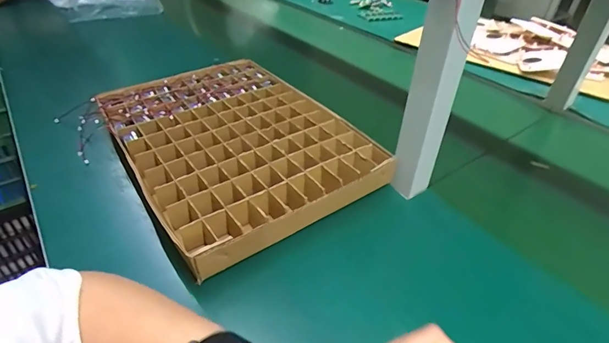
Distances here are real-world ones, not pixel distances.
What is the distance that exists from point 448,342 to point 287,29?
1.421m

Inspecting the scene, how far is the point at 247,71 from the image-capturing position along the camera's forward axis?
680mm

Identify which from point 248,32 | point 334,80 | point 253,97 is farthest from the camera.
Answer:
point 334,80

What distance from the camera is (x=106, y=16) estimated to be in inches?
40.97

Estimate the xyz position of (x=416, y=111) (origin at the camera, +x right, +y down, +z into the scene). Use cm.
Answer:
(12.8, -6.9, 42.8)

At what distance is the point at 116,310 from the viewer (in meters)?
0.289

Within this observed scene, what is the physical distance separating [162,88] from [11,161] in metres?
0.559

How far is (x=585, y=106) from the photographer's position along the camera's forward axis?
708 mm

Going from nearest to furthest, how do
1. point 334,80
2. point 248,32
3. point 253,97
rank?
point 253,97
point 248,32
point 334,80

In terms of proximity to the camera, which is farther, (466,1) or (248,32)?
(248,32)

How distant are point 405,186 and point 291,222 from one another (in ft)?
0.541

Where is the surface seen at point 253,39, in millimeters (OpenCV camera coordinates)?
(-192, -494, 1394)

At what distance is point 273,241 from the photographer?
42.5 cm

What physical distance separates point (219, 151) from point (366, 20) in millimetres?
723

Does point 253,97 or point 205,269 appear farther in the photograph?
point 253,97

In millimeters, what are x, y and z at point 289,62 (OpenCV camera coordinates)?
(-69, -498, 1700)

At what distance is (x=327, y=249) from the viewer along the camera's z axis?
1.499 feet

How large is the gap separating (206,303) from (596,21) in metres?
0.723

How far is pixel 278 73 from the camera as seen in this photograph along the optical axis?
5.632ft

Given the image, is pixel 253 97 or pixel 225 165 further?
pixel 253 97

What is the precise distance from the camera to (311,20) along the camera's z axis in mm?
1495

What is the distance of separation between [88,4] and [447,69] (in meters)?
0.991

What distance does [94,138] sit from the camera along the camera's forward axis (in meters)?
0.559
